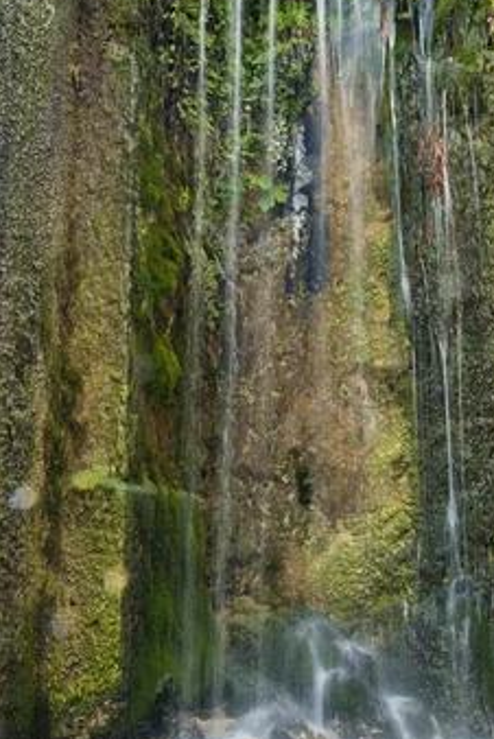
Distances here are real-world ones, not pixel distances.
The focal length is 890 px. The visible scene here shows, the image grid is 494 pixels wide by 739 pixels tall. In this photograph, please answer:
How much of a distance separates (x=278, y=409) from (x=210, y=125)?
2173 millimetres

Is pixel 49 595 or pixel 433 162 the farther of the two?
pixel 433 162

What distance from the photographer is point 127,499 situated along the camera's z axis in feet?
16.7

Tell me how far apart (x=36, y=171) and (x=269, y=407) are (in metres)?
2.43

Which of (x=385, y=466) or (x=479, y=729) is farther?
(x=385, y=466)

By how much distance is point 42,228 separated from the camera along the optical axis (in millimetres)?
5123

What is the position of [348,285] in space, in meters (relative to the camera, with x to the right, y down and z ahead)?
(0.78, -0.64, 6.70)

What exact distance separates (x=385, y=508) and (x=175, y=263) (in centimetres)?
225

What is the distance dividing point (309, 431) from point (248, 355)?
0.73 meters

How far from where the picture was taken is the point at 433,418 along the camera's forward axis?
243 inches

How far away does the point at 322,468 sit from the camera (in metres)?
6.43

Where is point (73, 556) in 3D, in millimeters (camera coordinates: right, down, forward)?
(-974, 1053, 5035)

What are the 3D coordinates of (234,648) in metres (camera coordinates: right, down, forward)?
(-0.08, 1.84, 5.85)

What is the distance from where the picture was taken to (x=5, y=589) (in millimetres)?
4638

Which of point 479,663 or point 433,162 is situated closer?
point 479,663

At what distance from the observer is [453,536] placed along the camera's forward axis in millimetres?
5929

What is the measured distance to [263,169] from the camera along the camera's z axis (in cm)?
684

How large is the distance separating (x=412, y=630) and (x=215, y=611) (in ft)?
4.31

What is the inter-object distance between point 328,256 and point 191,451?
192 cm

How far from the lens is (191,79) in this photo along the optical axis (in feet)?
21.5

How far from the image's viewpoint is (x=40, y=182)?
5150mm
